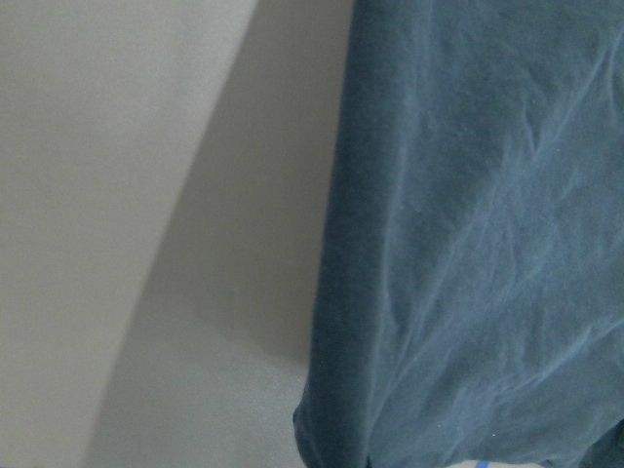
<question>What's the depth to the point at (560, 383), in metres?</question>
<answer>Roughly 0.290 m.</answer>
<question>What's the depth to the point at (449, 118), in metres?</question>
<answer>Roughly 0.205 m.</answer>
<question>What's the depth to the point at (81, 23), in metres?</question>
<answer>Roughly 0.147 m.</answer>
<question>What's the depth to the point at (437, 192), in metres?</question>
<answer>Roughly 0.202 m.</answer>
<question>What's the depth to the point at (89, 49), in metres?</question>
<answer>Roughly 0.149 m.</answer>
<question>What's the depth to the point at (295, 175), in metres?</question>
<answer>Roughly 0.187 m.</answer>
